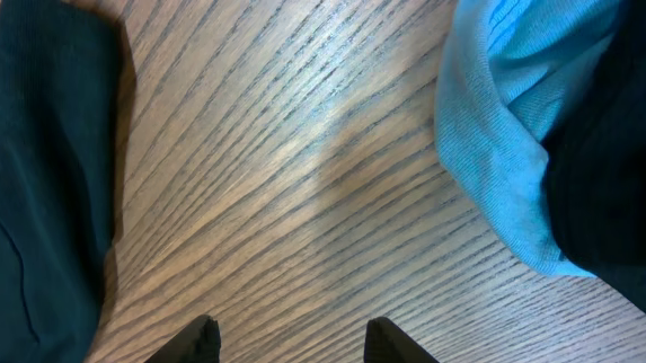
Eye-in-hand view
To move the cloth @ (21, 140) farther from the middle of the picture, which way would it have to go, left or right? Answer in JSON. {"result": "left"}
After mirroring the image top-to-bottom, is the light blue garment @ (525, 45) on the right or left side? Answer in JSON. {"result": "right"}
